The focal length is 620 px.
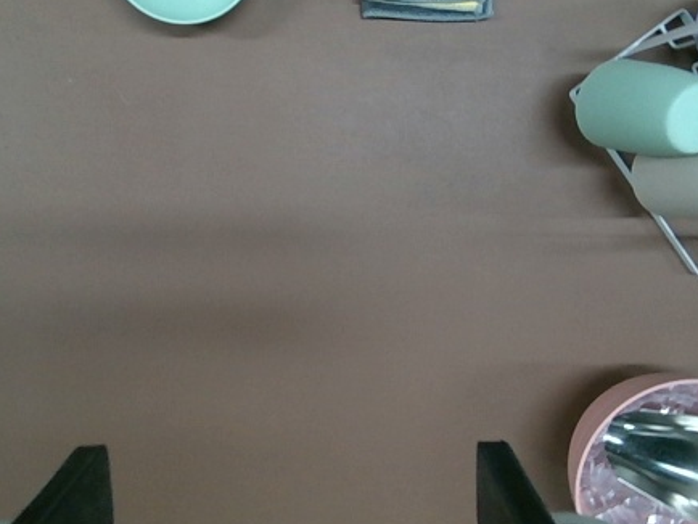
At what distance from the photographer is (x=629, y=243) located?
61.9 centimetres

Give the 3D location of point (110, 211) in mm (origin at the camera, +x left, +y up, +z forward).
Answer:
(234, 50, 603)

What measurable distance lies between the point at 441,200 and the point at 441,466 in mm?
275

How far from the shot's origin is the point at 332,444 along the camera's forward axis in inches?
25.48

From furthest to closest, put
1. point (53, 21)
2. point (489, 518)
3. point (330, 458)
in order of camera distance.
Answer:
point (330, 458)
point (53, 21)
point (489, 518)

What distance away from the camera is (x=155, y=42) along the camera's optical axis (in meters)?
0.58

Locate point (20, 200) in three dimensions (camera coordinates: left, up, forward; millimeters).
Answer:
(323, 61, 599)

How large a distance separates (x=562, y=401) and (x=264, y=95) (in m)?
0.43

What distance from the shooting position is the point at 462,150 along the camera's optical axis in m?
0.60

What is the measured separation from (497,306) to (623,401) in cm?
14.0

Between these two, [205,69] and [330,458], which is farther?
[330,458]

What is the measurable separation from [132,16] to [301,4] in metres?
0.16

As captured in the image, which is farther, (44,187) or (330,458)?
(330,458)

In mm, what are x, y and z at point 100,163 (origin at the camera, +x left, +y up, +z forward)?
(242, 96, 595)

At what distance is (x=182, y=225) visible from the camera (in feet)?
1.99

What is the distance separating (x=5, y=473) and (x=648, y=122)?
68.8cm

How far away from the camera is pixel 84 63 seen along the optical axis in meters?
0.58

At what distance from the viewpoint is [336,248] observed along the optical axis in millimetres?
613

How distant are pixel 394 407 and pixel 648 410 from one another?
0.25 metres

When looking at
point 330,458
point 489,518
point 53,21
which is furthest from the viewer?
point 330,458

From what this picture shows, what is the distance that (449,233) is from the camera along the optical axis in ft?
2.01

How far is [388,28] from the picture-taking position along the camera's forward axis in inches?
22.81

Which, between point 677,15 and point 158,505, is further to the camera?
point 158,505
